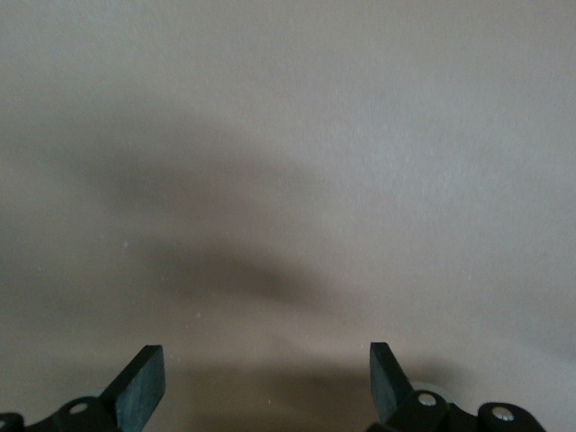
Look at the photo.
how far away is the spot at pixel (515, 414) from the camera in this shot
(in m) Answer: Close to 0.093 m.
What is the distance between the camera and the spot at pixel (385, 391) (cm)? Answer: About 12.2 cm from the camera.
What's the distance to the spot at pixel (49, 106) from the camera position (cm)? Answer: The camera is 19.8 cm from the spot at pixel (49, 106).
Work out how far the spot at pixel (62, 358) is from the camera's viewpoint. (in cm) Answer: Maybe 22.9 cm.
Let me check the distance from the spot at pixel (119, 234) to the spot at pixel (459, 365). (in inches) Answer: Around 9.3 in.
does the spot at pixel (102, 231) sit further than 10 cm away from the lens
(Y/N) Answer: Y
